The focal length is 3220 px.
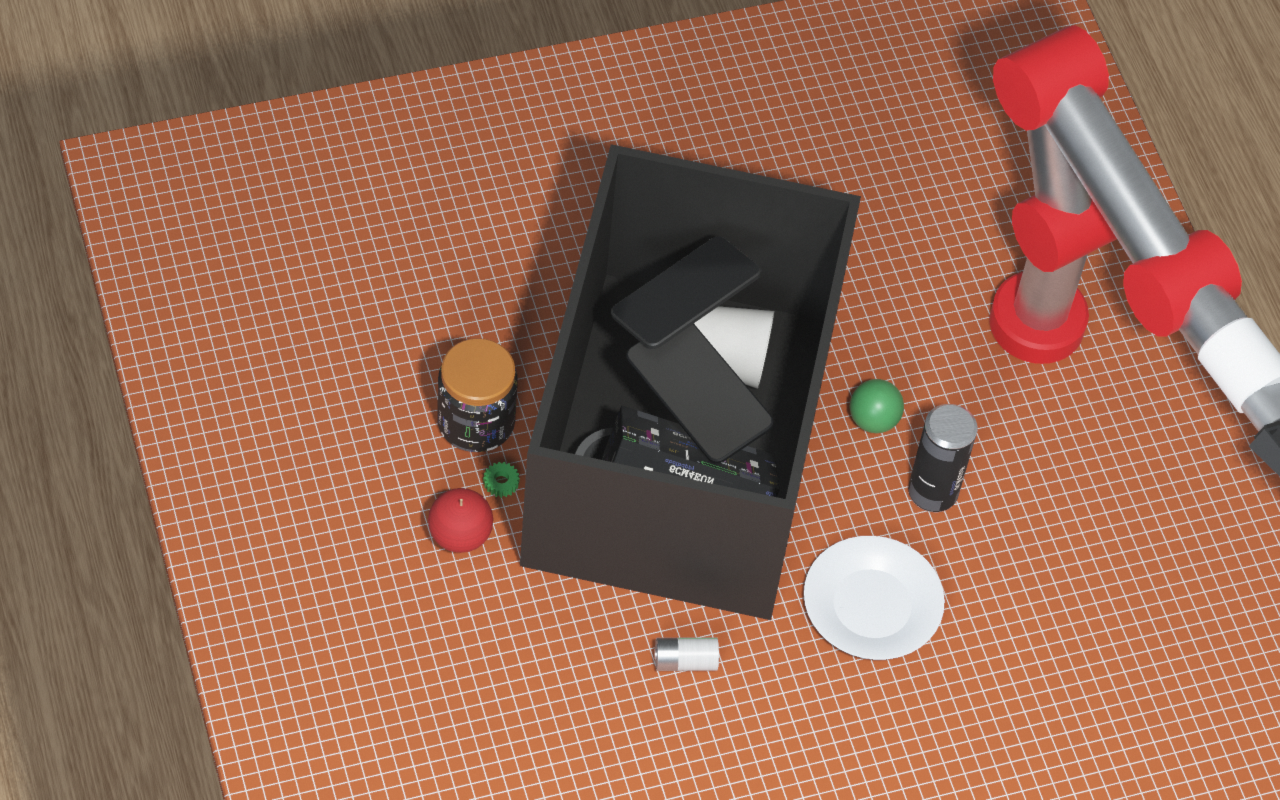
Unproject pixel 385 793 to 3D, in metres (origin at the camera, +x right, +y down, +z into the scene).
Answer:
(-0.246, 0.381, 3.113)

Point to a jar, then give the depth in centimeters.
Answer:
(477, 395), 324.1 centimeters

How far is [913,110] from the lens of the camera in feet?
11.82

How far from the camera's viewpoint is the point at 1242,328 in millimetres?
3099

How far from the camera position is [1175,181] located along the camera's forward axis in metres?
4.69

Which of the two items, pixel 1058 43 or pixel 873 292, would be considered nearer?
pixel 1058 43

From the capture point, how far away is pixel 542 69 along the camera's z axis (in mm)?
3601

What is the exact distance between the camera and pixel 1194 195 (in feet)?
15.34

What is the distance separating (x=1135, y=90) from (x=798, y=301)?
151.0cm

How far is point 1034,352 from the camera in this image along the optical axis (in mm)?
3409

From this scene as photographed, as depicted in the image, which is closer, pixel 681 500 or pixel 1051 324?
pixel 681 500

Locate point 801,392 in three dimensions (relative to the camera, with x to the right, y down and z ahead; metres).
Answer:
(0.170, -0.008, 3.388)

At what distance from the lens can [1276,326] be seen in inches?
179.56

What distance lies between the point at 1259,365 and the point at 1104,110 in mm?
300

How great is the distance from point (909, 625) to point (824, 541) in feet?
0.42

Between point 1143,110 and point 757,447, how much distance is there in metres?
1.61

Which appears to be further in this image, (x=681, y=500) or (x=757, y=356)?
(x=757, y=356)

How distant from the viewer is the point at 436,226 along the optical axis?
136.86 inches

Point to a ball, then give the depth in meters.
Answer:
(876,406), 3.327 meters
